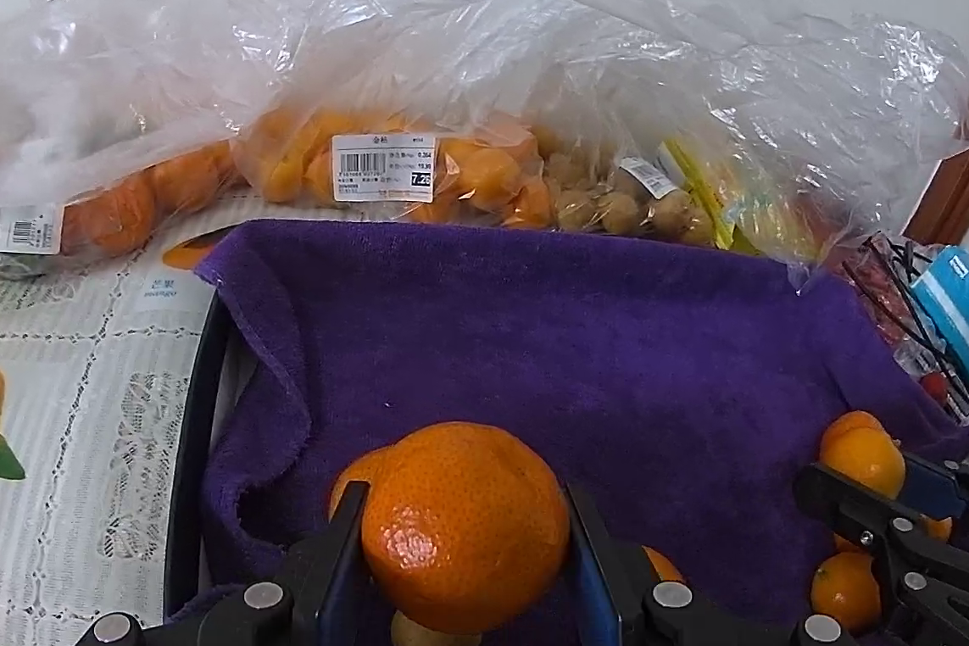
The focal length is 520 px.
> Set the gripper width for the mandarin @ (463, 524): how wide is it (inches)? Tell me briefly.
Close to 1.6 inches.
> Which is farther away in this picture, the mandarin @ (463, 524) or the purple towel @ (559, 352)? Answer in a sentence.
My answer is the purple towel.
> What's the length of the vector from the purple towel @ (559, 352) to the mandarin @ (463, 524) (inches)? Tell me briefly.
Estimated: 5.7 inches.
